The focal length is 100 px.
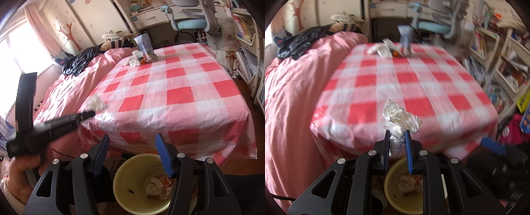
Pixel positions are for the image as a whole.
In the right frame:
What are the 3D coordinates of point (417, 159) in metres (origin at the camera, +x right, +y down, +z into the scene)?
(0.016, 0.043, 0.075)

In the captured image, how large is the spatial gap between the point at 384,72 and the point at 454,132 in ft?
0.80

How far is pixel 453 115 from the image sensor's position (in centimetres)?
19.1

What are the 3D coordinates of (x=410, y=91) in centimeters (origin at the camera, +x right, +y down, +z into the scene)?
(3.2, -4.0, 23.8)

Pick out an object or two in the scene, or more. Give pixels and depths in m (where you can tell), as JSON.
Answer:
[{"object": "yellow bin", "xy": [395, 201]}, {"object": "pink cover", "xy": [293, 92]}, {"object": "crumpled white plastic wrapper", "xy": [399, 118], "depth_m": 0.127}]

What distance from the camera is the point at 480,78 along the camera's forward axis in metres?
0.69

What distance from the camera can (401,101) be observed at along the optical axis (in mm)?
213

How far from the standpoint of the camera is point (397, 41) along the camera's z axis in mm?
1256

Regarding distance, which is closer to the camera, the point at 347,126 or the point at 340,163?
the point at 340,163

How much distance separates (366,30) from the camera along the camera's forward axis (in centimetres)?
84.0

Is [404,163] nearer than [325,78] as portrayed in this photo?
No

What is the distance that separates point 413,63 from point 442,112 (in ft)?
0.69

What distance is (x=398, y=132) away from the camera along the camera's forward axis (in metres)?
0.12

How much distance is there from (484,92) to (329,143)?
47.5cm

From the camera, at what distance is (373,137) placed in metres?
0.17

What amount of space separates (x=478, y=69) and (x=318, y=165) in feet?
4.10

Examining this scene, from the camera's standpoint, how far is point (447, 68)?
0.33 m

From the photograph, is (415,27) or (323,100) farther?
(415,27)
